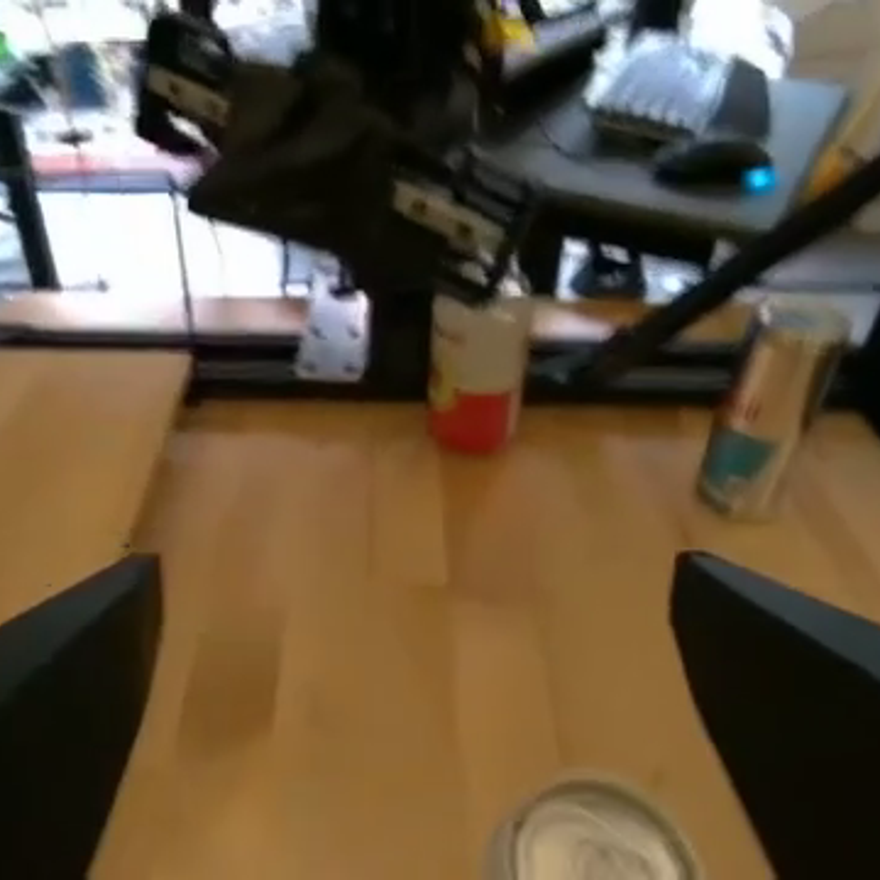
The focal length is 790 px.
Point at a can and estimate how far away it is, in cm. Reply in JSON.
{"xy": [800, 331], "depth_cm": 44.1}
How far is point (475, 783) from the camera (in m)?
0.368
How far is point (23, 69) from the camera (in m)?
1.977
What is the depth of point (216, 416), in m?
0.600
